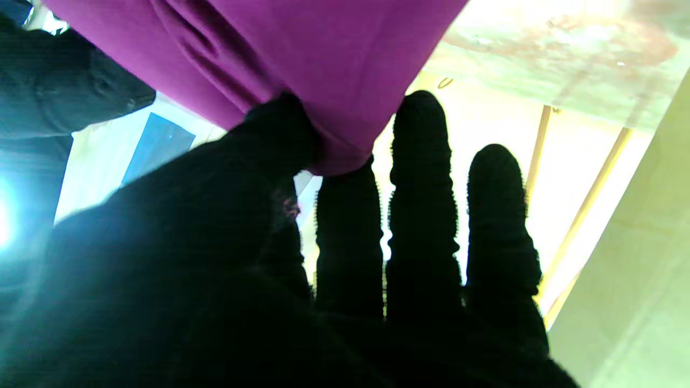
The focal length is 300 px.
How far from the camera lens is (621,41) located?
0.20 m

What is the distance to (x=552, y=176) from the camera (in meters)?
0.44

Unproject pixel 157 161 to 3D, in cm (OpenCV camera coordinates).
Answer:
(-47.6, -7.2, 73.2)

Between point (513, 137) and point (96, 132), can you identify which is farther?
point (96, 132)

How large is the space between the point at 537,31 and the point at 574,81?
3.65 inches

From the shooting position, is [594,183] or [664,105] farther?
[594,183]

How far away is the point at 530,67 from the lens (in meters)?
0.30

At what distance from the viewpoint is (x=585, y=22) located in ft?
0.64

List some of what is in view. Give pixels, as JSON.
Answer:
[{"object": "shorts", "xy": [303, 69]}]

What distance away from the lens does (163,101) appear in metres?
0.73

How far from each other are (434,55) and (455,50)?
0.05 metres

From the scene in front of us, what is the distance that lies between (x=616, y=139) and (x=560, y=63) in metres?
0.22

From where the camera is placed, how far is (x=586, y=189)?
417mm

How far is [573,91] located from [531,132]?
0.15m

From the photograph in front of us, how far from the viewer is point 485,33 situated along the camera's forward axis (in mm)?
270

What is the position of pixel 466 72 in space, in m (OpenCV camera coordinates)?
(0.161, -0.159, 0.399)

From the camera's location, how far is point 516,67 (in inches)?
12.29

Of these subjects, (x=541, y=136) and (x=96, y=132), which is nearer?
(x=541, y=136)
